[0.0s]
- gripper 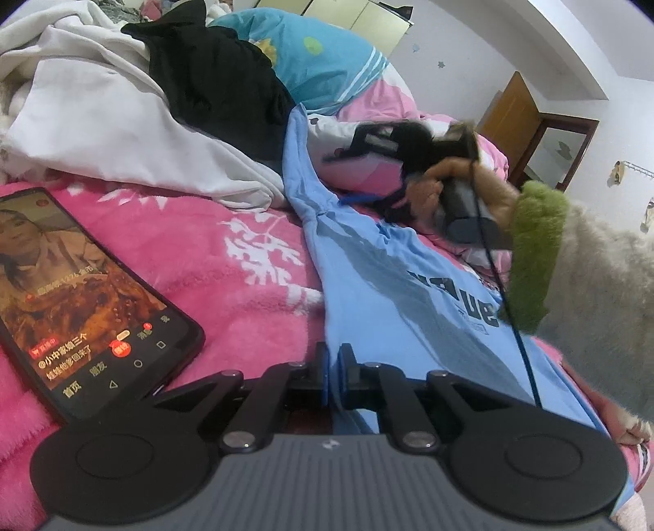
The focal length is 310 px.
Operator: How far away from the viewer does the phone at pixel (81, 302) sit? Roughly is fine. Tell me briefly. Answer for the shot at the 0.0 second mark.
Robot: Looks like 9 cm.
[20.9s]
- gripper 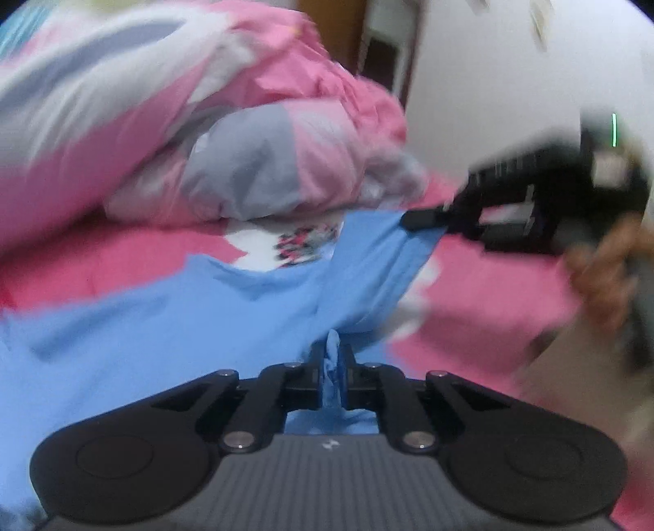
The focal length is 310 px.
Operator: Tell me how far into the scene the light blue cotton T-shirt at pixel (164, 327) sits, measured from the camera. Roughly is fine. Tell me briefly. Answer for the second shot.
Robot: Maybe 19 cm.
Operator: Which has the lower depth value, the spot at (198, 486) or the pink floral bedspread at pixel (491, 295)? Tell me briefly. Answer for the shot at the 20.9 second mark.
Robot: That would be the spot at (198, 486).
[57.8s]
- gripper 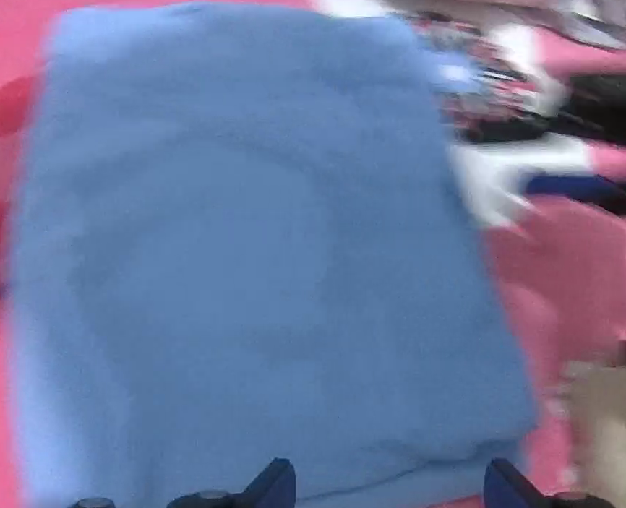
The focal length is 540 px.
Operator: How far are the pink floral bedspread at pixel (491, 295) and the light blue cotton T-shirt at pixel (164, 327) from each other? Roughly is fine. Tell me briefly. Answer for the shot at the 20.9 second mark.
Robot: 33 cm or so.
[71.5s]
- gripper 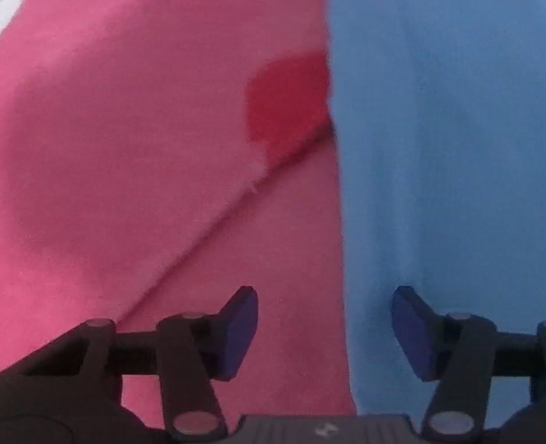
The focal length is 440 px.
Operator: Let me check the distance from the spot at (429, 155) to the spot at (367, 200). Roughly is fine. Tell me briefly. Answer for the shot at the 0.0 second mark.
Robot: The distance is about 29 cm.
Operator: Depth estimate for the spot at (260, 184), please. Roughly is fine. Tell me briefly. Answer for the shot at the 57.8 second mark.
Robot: Its depth is about 28 cm.
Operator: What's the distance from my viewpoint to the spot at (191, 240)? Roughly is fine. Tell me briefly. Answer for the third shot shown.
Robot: 26 cm or so.
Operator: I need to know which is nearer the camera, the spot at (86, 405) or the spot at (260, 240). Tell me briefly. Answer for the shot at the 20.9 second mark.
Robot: The nearer one is the spot at (86, 405).
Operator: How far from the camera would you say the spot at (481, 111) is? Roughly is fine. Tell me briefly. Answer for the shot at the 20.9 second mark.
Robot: Estimated at 128 cm.
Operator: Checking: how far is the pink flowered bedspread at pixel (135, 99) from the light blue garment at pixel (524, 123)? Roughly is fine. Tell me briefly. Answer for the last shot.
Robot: roughly 19 cm
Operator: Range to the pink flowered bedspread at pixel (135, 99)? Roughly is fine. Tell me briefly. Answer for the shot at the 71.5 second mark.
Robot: 21 cm, roughly.
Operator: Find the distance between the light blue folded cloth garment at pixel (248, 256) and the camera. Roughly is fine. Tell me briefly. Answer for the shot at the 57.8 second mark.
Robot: I'd estimate 26 cm.
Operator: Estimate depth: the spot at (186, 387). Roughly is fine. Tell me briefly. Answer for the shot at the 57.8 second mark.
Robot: Roughly 22 cm from the viewpoint.
